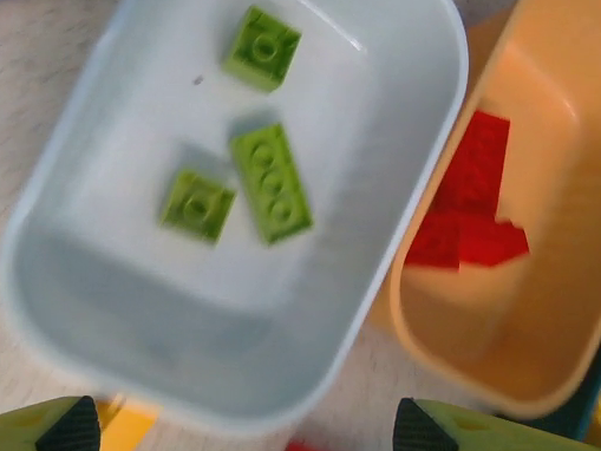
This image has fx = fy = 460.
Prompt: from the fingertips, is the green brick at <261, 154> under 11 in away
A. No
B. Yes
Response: B

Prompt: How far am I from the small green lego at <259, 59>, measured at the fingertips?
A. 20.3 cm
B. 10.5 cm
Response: A

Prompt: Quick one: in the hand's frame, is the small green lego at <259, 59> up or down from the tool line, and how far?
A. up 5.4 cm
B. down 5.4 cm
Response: A

